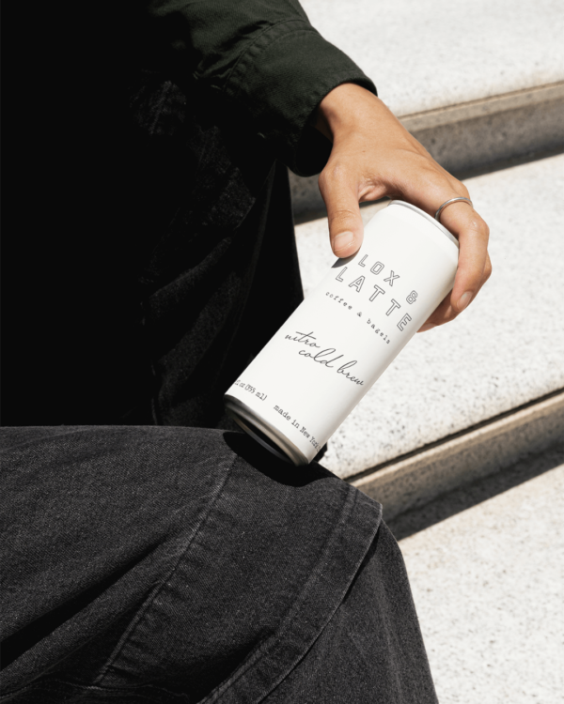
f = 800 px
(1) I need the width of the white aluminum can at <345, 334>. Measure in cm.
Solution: That'd be about 5.5 centimeters.
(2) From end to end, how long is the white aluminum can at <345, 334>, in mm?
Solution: 149 millimeters or so.
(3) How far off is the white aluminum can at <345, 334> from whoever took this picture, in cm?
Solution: Close to 41.9 centimeters.
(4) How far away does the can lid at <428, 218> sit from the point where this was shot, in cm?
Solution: Depth: 43.4 centimeters.
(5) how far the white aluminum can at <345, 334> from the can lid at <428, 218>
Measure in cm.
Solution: Roughly 8.0 centimeters in a straight line.
